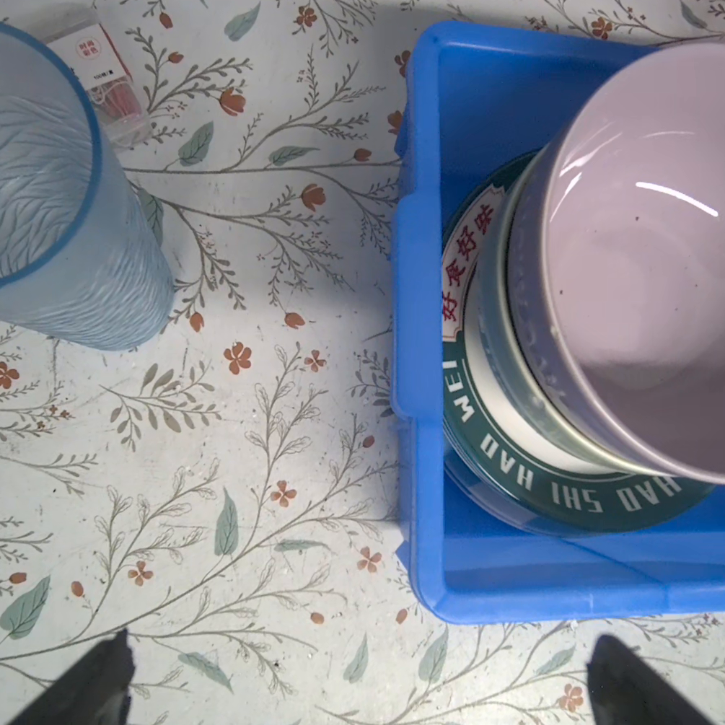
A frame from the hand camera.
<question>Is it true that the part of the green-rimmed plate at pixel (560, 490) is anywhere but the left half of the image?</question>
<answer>Yes.</answer>
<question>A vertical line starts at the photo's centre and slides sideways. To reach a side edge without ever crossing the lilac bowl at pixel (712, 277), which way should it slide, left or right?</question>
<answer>Left.</answer>
